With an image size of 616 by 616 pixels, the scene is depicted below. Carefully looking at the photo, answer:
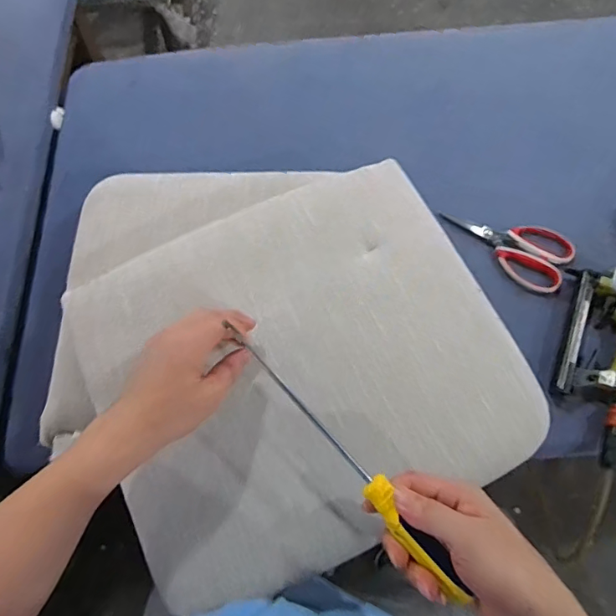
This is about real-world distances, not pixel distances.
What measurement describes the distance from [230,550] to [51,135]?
70.5cm

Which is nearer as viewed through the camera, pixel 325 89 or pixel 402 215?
pixel 402 215

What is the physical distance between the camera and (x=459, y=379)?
0.513 metres

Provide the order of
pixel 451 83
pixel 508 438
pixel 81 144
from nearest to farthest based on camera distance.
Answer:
pixel 508 438 < pixel 81 144 < pixel 451 83

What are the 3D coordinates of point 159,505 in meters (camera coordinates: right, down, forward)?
(-0.144, 0.190, 0.466)

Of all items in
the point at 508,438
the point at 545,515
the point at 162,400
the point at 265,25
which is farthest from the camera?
the point at 265,25

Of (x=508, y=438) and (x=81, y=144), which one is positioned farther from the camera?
(x=81, y=144)

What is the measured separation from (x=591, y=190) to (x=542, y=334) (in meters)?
0.267

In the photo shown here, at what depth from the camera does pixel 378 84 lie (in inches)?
35.87

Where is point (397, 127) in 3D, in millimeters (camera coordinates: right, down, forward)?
(165, -335, 893)

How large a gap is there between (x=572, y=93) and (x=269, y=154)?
53.5 centimetres

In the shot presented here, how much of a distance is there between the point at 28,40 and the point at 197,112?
308mm

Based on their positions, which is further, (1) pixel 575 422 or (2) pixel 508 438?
(1) pixel 575 422

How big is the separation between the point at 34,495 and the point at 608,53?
1.082 m

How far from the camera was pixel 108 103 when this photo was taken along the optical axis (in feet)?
2.769

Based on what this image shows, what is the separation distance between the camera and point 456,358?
0.520m

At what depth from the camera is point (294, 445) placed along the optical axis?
477 mm

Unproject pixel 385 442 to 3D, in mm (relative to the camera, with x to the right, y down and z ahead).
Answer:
(77, 134, 483)

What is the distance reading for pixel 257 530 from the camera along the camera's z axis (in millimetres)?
458

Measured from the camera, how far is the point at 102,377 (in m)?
0.503

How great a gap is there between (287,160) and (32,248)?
0.461 m

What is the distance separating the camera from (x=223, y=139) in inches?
35.51

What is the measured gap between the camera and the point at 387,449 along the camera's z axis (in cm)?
48.0
